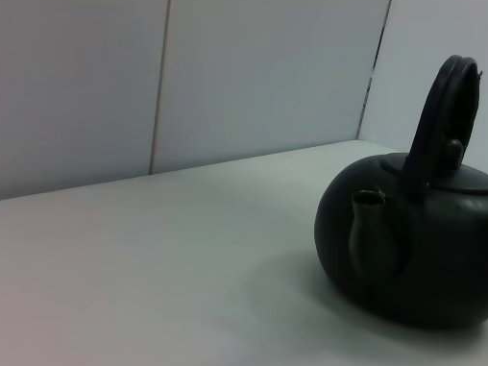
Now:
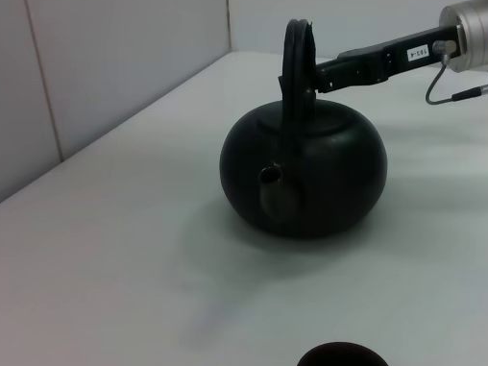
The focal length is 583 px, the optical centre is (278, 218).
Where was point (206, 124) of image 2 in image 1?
[312, 186]
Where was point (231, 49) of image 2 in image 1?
[357, 138]
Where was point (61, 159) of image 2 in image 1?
[149, 172]
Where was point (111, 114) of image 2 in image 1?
[218, 150]
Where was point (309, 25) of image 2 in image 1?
[476, 66]
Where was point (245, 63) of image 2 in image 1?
[370, 152]
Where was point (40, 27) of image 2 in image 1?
[177, 30]
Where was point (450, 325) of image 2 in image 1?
out of view
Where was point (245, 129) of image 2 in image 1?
[360, 168]
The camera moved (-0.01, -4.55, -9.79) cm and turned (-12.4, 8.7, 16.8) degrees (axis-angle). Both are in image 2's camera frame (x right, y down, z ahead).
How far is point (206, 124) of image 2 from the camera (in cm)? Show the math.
Same point in image 1: (312, 186)
Lens distortion: small
Without the rotation = (312, 186) rotated by (12.4, -8.7, -16.8) degrees = (194, 61)
Parallax in y = 61 − 124 = -63 px
Pixels from centre = 61 − 218 = -157 px
Depth = (focal length × move down − pixels from centre × move ahead) / parallax = (583 × (-4.55) − (-157) × (-9.79)) / (-63) = (-2652.65 − 1537.03) / (-63) = -4189.68 / (-63) = 66.5 cm
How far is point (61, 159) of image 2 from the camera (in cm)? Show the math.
Same point in image 1: (149, 172)
Lens distortion: small
Without the rotation = (149, 172) rotated by (12.4, -8.7, -16.8) degrees = (19, 94)
Parallax in y = 94 − 159 = -65 px
Pixels from centre = 94 − 218 = -124 px
Depth = (focal length × move down − pixels from centre × move ahead) / parallax = (583 × (-4.55) − (-124) × (-9.79)) / (-65) = (-2652.65 − 1213.96) / (-65) = -3866.61 / (-65) = 59.5 cm
